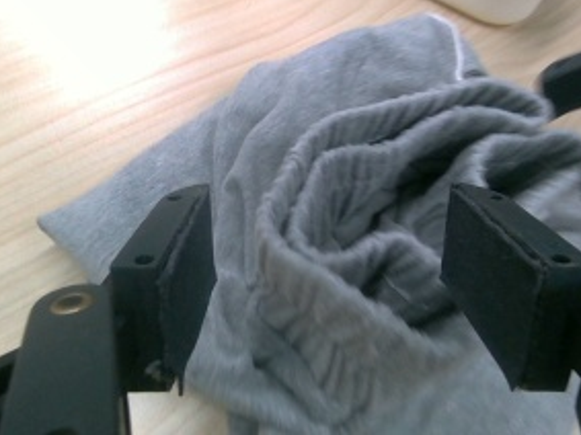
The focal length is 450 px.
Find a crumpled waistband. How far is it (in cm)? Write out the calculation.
Position in the image: (362, 179)
Endpoints: (220, 404), (548, 103)
Apparent size = sqrt((548 - 220)^2 + (404 - 103)^2) = 445 px
True size ≈ 14.7 cm
Depth = focal length * true size / apparent size = 450 * 14.7 / 445 = 14.9 cm
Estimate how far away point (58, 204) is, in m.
0.191
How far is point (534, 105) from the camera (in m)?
0.146
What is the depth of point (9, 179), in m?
0.193
